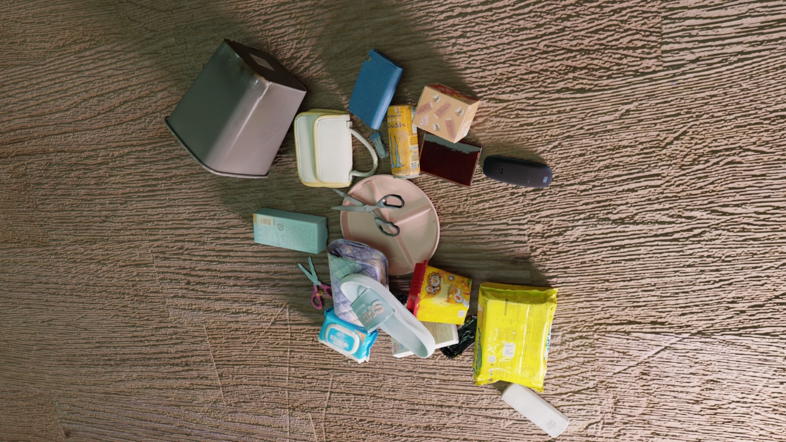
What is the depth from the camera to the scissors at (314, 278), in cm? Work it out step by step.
Opposite edges: (308, 260), (323, 305)
True size parallel to the image plane ≈ 11.3 cm
Size in pixels = √((323 - 308)² + (305 - 260)²) = 47 px
Focal length ≈ 560 px
Depth = focal length × true size / size in pixels = 560 × 11.3 / 47 = 134.6 cm
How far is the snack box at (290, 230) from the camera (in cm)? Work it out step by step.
Opposite edges: (253, 225), (328, 236)
True size parallel to the image plane ≈ 17.6 cm
Size in pixels = √((328 - 253)² + (236 - 225)²) = 76 px
Depth = focal length × true size / size in pixels = 560 × 17.6 / 76 = 129.7 cm
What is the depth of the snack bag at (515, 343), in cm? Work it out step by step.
Opposite edges: (518, 285), (509, 382)
True size parallel to the image plane ≈ 20.3 cm
Size in pixels = √((518 - 509)² + (382 - 285)²) = 97 px
Depth = focal length × true size / size in pixels = 560 × 20.3 / 97 = 117.2 cm
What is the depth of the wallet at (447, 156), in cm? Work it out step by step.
Opposite edges: (420, 149), (476, 164)
True size parallel to the image plane ≈ 11.9 cm
Size in pixels = √((476 - 420)² + (164 - 149)²) = 58 px
Depth = focal length × true size / size in pixels = 560 × 11.9 / 58 = 114.9 cm
